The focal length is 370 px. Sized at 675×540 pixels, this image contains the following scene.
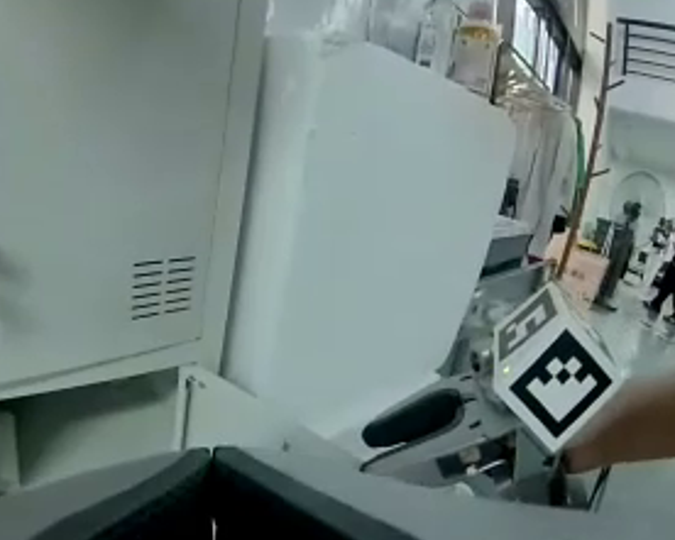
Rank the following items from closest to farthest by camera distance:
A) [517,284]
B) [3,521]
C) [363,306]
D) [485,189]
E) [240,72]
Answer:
[3,521]
[240,72]
[363,306]
[485,189]
[517,284]

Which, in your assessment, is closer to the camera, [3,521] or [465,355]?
[3,521]

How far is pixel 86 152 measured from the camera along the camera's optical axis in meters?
0.23

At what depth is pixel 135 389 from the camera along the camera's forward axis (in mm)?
603

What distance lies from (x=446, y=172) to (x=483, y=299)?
54.6 cm

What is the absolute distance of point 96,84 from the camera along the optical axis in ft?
0.72

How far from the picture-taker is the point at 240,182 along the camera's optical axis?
35.6cm

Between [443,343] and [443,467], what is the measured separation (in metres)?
0.52

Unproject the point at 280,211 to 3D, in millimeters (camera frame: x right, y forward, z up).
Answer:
(-57, 379, 61)

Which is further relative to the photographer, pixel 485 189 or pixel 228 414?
pixel 485 189

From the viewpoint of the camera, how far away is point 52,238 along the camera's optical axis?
0.23 meters

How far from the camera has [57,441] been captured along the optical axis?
1.400ft

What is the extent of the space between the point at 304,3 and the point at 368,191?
261 millimetres

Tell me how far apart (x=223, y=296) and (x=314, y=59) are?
0.26 m

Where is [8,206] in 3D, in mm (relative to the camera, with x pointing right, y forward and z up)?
(-234, 195, 50)

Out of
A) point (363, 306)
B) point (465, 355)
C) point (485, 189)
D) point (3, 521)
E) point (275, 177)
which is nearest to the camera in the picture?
point (3, 521)

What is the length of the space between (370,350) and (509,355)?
32.2 cm

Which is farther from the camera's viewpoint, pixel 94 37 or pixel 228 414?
pixel 228 414

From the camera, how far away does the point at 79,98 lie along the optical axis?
0.702 ft

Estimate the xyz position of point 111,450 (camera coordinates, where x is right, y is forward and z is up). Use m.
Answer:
(-0.333, 0.464, -0.292)

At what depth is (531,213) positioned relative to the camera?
218.0 cm

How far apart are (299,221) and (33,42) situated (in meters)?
0.28

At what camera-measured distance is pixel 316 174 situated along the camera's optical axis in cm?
36.7
